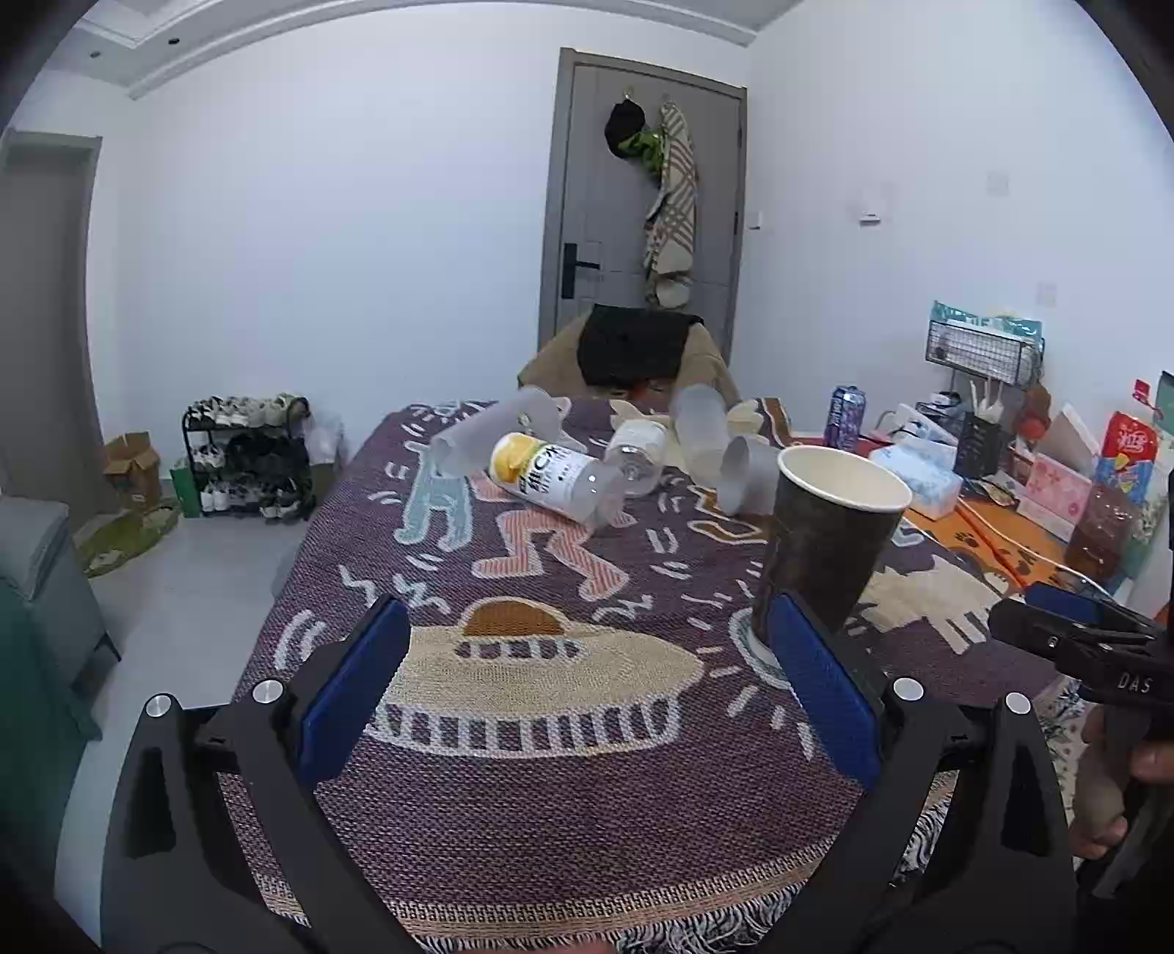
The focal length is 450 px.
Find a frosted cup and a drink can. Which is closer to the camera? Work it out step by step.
Frosted cup: pixel (748, 481), depth: about 42.7 cm
Drink can: pixel (845, 415), depth: about 67.0 cm
Compare the depths: 42.7 < 67.0
Closer: frosted cup
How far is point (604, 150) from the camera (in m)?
1.548
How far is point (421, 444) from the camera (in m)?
0.566
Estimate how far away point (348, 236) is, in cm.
149.4
